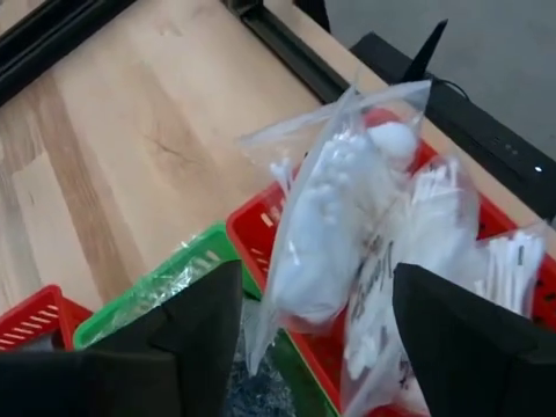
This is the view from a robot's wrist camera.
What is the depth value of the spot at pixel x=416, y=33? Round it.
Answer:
1.26 metres
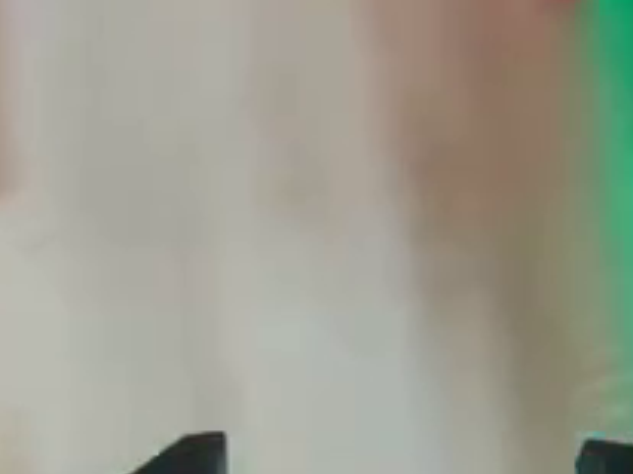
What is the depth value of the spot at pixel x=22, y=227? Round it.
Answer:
0.23 metres
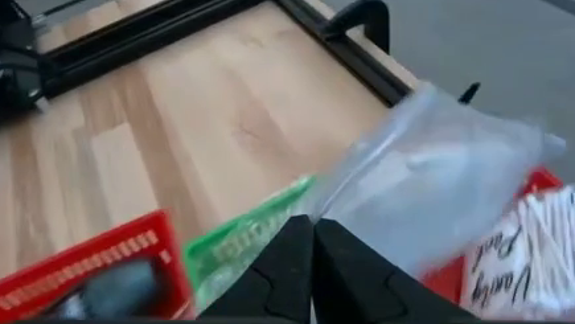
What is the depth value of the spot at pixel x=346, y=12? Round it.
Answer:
0.45 metres
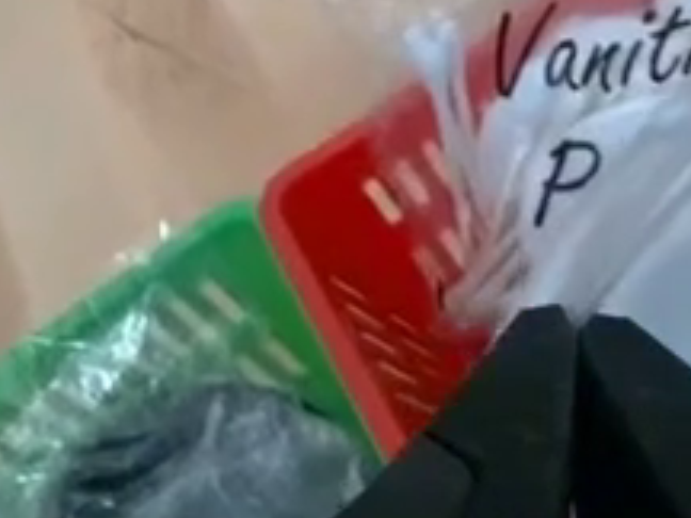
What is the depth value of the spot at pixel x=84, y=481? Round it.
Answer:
0.21 metres
